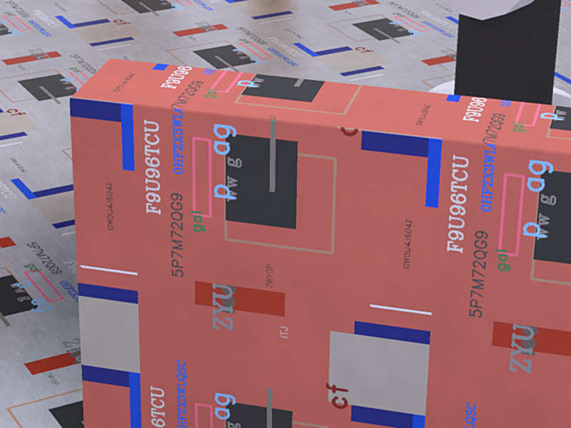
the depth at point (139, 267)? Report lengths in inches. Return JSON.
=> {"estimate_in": 33.1}
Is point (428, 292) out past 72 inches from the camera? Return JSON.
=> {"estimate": false}
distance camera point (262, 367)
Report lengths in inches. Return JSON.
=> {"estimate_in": 33.4}
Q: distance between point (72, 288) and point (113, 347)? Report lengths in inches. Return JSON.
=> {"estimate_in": 8.1}
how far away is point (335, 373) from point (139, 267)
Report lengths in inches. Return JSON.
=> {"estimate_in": 4.4}
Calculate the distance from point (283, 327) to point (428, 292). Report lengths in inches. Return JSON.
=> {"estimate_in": 3.1}
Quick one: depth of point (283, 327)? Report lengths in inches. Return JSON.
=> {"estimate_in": 32.9}
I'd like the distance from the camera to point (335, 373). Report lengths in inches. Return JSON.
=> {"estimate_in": 33.0}
